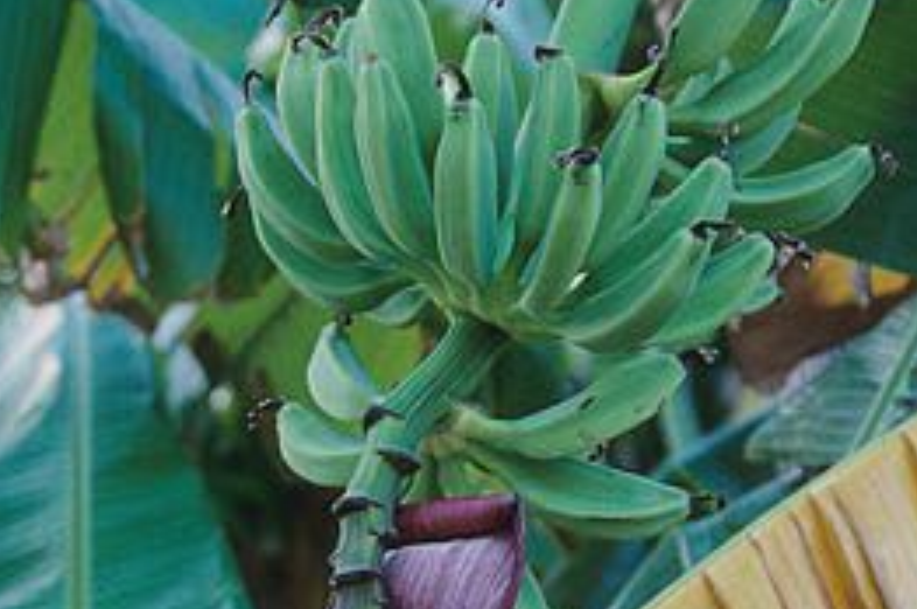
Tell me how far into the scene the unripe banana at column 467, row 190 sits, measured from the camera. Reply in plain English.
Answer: The distance between the lens and the unripe banana at column 467, row 190 is 6 ft.
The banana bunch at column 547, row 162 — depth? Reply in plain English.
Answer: Along the camera's viewing axis, the banana bunch at column 547, row 162 is 6 ft out.
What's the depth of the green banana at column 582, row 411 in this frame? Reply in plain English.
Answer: The camera is separated from the green banana at column 582, row 411 by 6 ft.
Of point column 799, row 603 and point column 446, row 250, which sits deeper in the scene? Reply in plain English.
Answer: Between point column 799, row 603 and point column 446, row 250, the object deeper in the scene is point column 799, row 603.
